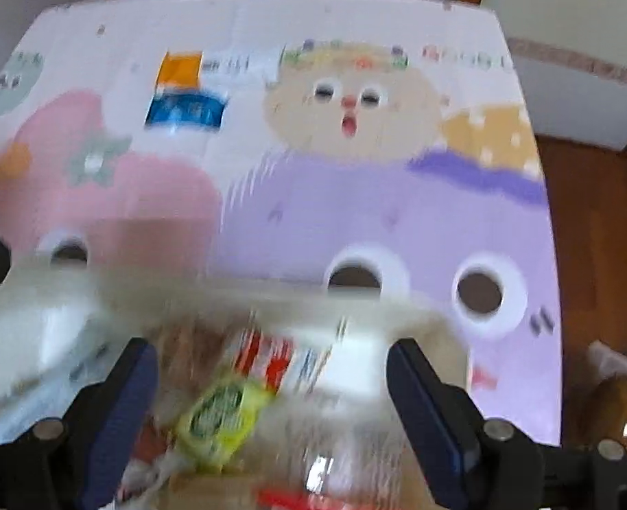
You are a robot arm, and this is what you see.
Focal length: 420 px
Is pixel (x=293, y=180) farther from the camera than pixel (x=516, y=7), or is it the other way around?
Pixel (x=516, y=7) sits farther back.

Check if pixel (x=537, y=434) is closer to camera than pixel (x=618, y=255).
yes

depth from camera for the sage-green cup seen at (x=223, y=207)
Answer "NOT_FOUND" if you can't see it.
NOT_FOUND

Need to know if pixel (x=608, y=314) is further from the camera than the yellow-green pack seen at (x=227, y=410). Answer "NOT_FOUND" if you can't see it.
yes

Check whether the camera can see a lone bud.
no

